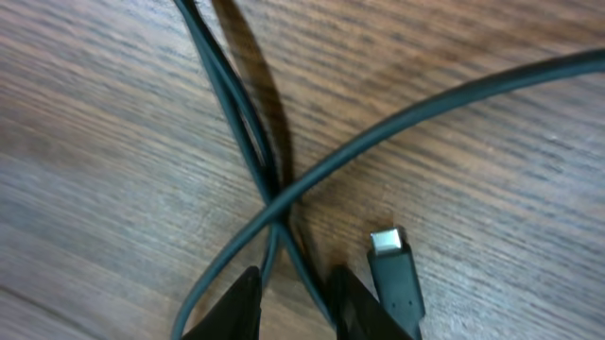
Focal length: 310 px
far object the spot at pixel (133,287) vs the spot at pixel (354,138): The spot at pixel (133,287)
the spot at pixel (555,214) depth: 3 in
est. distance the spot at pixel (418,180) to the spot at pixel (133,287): 4 in
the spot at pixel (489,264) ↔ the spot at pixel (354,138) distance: 2 in
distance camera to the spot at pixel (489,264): 3 in
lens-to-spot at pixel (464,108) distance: 3 in
